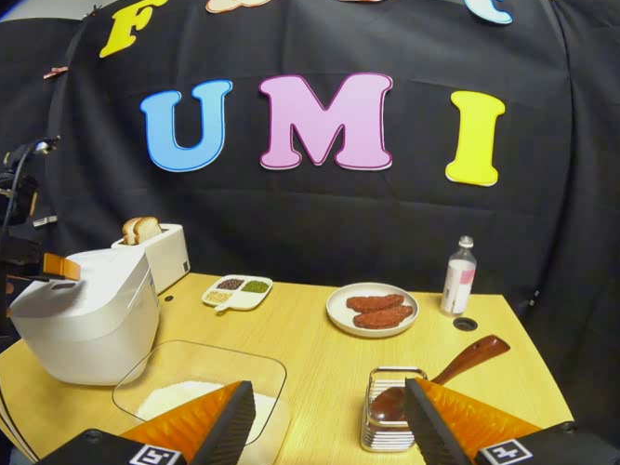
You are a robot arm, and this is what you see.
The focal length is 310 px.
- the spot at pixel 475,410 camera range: 86 millimetres
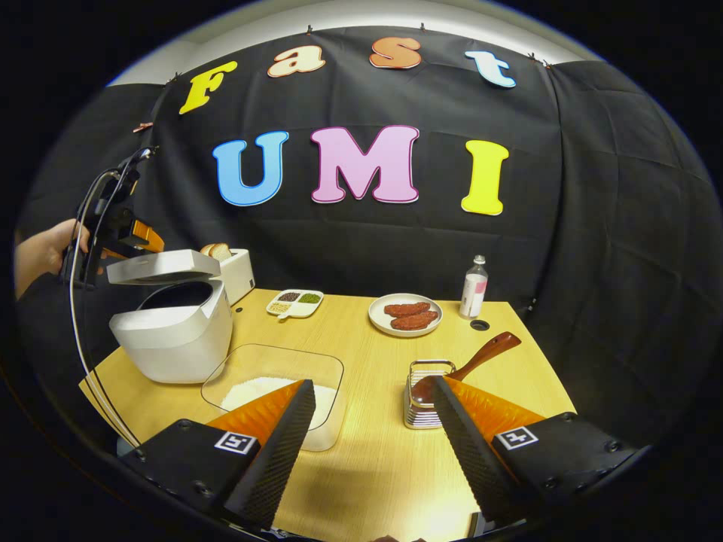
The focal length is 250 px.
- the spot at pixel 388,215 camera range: 771 millimetres
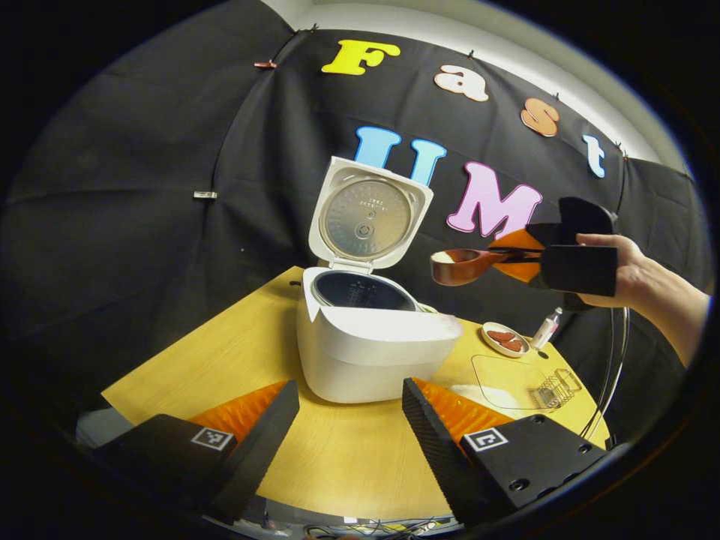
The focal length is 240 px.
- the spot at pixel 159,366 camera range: 257 millimetres
